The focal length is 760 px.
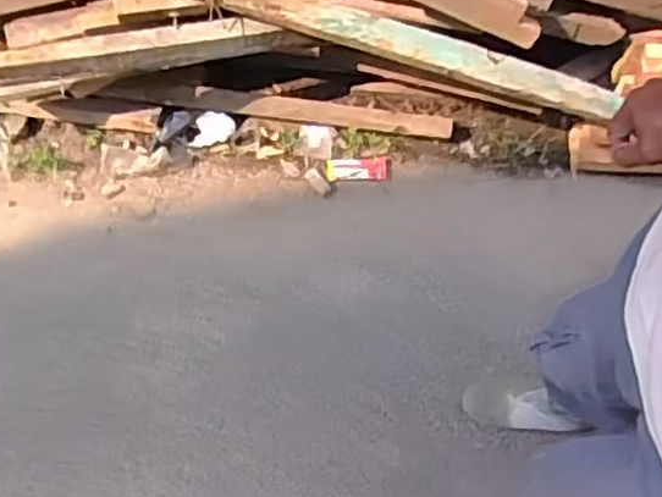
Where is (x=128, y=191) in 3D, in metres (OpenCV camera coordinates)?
(-0.402, -0.114, 1.498)

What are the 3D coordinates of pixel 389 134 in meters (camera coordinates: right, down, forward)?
(0.115, -0.225, 1.511)

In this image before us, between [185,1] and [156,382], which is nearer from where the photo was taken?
[185,1]

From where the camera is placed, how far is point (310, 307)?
4.795 ft

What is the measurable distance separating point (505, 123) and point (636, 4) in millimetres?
315

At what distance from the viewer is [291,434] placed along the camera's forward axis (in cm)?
139.0

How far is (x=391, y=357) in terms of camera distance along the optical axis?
4.706 ft

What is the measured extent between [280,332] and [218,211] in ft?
0.886

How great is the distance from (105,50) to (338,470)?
842 mm

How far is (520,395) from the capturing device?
4.395 feet

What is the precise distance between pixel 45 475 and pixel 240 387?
388 millimetres

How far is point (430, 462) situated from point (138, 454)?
0.537 meters

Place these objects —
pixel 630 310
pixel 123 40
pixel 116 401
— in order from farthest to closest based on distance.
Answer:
pixel 116 401 > pixel 123 40 > pixel 630 310

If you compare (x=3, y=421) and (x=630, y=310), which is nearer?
(x=630, y=310)

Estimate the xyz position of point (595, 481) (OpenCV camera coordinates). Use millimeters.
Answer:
(260, 229, 742)

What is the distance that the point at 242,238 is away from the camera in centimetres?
148.9

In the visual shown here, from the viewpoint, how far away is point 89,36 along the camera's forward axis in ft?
4.218

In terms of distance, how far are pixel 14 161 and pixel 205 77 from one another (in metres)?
0.435

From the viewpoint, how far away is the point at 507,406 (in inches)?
54.14

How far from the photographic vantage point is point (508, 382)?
4.597ft

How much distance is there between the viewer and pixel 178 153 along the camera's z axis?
152.2cm

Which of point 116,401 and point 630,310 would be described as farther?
point 116,401

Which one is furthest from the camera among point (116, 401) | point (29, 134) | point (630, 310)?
point (29, 134)
